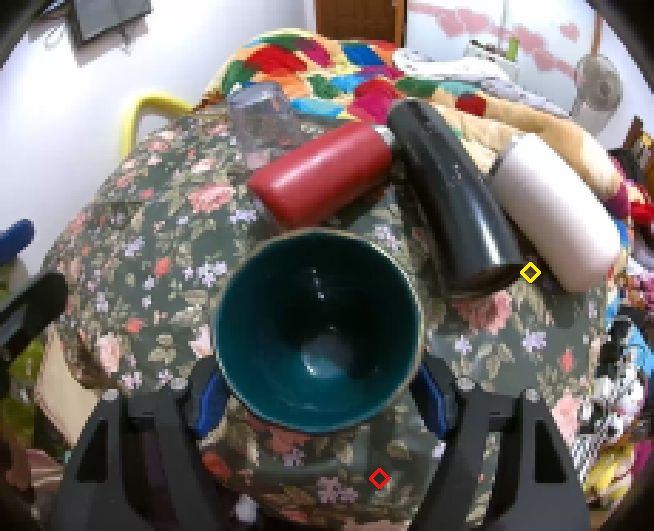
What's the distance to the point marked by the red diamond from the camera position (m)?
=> approx. 0.113m
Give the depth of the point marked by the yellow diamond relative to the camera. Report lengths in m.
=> approx. 0.165m
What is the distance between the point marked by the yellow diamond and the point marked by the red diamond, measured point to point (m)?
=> approx. 0.202m
